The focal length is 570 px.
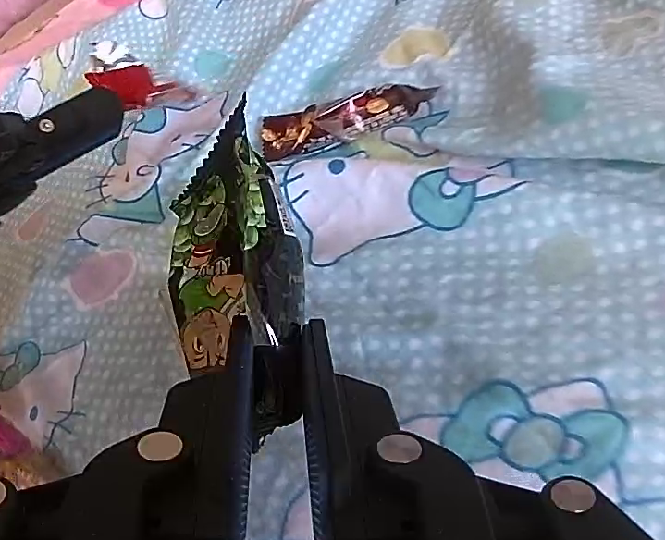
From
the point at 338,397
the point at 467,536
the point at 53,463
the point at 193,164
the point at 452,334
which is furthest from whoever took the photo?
the point at 193,164

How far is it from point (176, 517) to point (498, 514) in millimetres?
45

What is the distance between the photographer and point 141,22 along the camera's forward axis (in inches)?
14.15

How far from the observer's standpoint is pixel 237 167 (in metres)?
0.129

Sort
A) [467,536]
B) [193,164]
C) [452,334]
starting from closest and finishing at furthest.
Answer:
1. [467,536]
2. [452,334]
3. [193,164]

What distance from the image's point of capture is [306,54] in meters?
0.272

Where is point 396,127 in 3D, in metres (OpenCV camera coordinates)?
(0.027, -0.058, 0.228)

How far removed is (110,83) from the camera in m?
0.213

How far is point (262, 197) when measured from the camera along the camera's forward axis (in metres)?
0.126

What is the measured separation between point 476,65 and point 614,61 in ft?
0.197

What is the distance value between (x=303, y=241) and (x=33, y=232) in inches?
7.73

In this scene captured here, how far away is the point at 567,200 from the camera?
0.569ft

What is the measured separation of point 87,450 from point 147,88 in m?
0.150

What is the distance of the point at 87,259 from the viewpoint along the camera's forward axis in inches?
9.76

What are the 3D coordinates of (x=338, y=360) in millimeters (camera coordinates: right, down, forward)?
(2, 29, 182)

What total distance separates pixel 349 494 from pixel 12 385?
0.225 meters

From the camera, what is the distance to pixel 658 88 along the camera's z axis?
173mm

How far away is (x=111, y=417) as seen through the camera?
0.208 meters

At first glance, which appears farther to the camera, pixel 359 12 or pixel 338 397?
pixel 359 12

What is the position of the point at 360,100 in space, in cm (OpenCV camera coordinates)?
(1.3, -7.3, 23.7)

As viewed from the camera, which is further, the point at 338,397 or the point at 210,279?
the point at 210,279

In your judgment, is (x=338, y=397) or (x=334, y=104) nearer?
(x=338, y=397)

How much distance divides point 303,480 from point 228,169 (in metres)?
0.091
